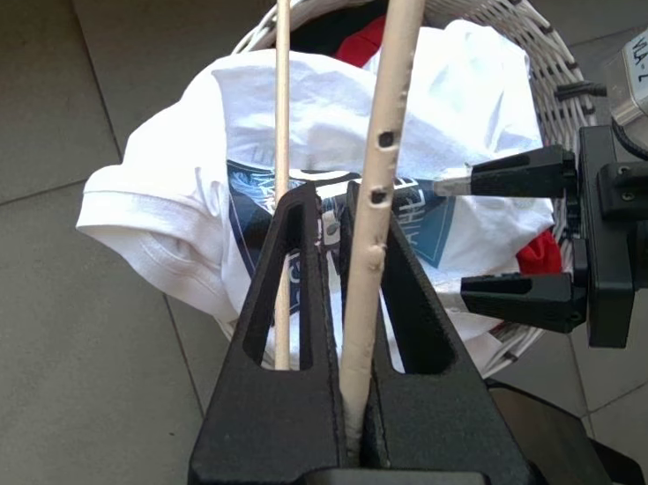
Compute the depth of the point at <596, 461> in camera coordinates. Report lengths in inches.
27.0 inches.
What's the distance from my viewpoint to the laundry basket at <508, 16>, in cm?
49.5 centimetres.
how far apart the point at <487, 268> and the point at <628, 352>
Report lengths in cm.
76.6 centimetres.
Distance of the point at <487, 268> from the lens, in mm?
386 millimetres.
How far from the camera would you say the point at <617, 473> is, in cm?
72.6 centimetres.
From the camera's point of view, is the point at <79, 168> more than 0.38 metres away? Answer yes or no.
Yes.
